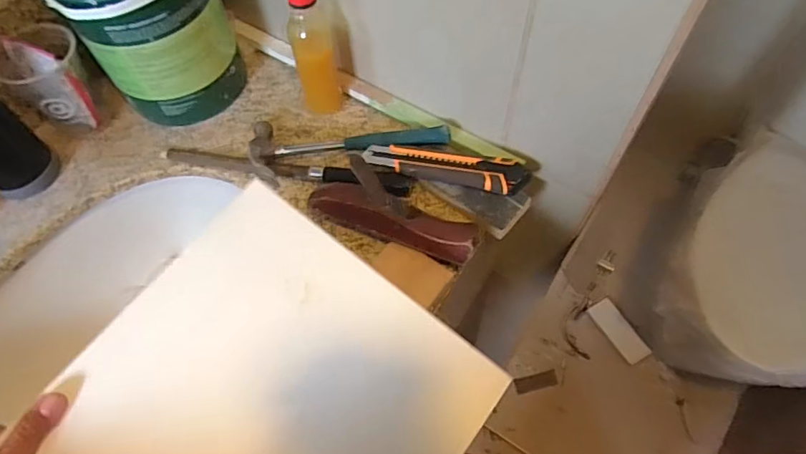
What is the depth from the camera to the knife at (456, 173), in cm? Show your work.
Edge pixels: (362, 154), (527, 181)
Actual size across the view ≈ 19.8 cm
Size in the image = √((527 − 362)² + (181 − 154)²) = 167 px
Focal length ≈ 510 px
Depth = focal length × actual size / size in the image = 510 × 19.8 / 167 = 60.5 cm
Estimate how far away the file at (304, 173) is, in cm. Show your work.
Edge pixels: (165, 151), (413, 186)
Actual size across the view ≈ 31.0 cm
Size in the image = √((413 − 165)² + (186 − 151)²) = 250 px
Depth = focal length × actual size / size in the image = 510 × 31.0 / 250 = 63.2 cm
